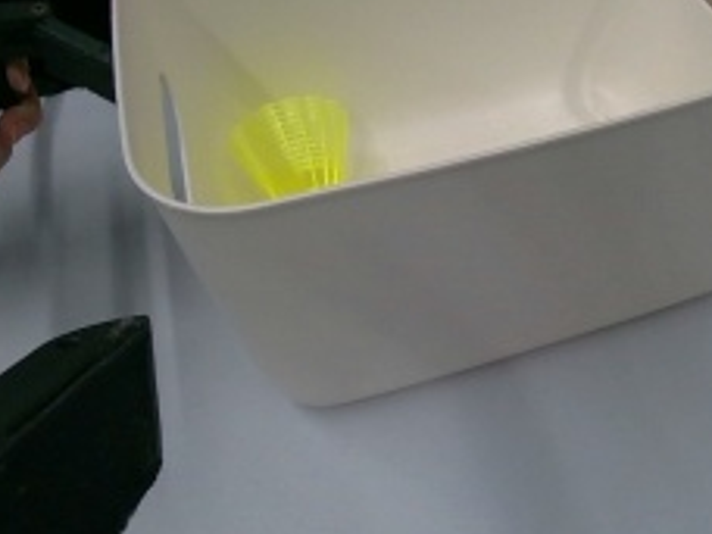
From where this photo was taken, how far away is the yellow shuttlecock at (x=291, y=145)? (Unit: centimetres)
34.5 cm

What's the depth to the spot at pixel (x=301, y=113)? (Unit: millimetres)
346 mm

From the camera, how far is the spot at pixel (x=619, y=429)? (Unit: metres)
0.285 m

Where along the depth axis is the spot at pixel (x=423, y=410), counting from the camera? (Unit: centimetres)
30.4 cm

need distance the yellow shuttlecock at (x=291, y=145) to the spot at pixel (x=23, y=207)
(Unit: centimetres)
17.7 cm

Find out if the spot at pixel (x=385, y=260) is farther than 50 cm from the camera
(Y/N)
N

